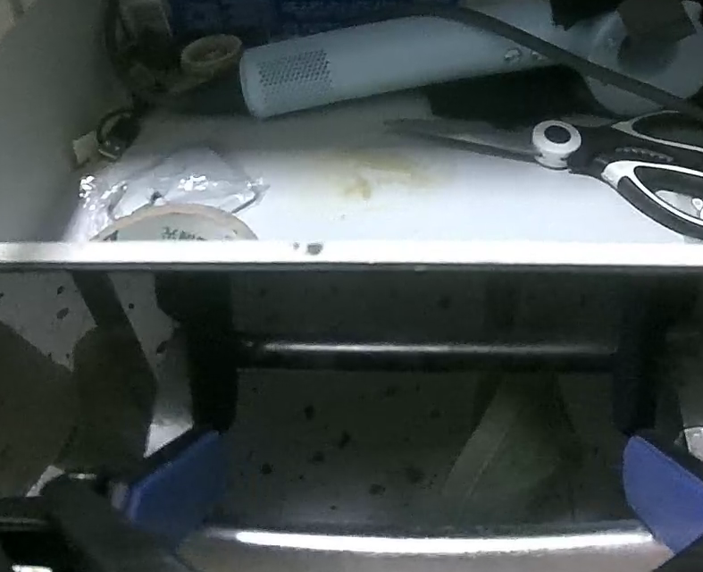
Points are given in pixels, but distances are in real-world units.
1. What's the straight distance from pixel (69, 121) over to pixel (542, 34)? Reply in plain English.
Best guess: 0.250 metres.
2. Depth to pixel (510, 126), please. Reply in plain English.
Roughly 0.315 metres from the viewpoint.
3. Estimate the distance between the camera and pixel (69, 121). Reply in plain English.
Roughly 0.325 metres from the viewpoint.
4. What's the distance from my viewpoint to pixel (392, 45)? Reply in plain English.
Somewhere near 0.317 metres.
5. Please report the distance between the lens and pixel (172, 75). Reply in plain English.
0.367 metres.
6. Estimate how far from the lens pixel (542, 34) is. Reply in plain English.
0.306 metres from the camera.
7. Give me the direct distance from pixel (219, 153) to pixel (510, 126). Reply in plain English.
The distance is about 0.147 metres.
